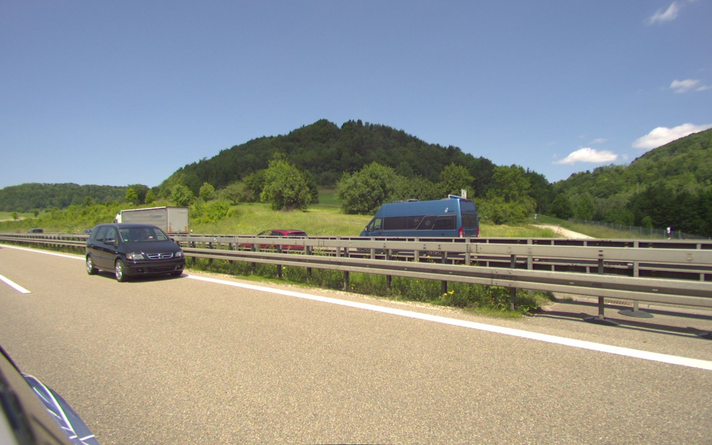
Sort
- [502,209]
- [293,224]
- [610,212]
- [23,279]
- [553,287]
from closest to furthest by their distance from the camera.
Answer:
[553,287] → [23,279] → [502,209] → [293,224] → [610,212]

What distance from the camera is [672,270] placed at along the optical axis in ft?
20.1

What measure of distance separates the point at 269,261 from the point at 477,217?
9193 mm

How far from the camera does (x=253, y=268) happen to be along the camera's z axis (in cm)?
1168

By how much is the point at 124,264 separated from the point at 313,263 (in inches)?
216

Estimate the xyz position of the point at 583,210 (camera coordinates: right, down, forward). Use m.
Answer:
(44.58, -2.07, 70.67)

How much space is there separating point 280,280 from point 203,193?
224ft

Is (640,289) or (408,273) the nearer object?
(640,289)

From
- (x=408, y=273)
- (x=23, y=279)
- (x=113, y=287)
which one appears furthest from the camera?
(x=23, y=279)

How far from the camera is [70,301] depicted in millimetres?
7617

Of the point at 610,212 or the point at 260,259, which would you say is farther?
the point at 610,212

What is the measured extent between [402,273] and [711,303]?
14.8 feet

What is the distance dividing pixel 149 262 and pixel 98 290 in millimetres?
1823

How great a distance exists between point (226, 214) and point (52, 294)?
5696 centimetres

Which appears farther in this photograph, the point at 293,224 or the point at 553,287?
the point at 293,224

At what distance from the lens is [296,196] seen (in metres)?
77.8

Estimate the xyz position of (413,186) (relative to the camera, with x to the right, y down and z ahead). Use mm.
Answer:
(12057, -6510, 70751)

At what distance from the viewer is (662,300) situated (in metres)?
4.96

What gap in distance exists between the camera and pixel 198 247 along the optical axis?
51.0 feet

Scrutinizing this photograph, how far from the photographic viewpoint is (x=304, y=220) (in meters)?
47.7

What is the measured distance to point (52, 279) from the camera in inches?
448

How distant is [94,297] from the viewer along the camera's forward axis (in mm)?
8015

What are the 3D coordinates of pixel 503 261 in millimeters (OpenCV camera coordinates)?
(3227, 815, 7790)
